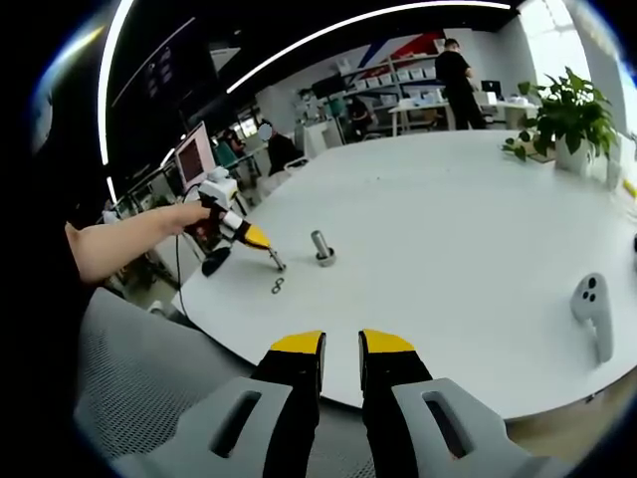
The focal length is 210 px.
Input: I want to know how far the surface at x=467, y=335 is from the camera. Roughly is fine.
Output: In this image, the depth of the surface at x=467, y=335 is roughly 0.2 m.
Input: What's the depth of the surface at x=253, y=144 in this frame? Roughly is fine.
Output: The range from the camera to the surface at x=253, y=144 is 4.1 m.
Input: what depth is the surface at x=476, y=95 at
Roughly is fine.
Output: The surface at x=476, y=95 has a depth from the camera of 1.9 m.
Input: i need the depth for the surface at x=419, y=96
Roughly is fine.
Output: In this image, the depth of the surface at x=419, y=96 is roughly 4.2 m.
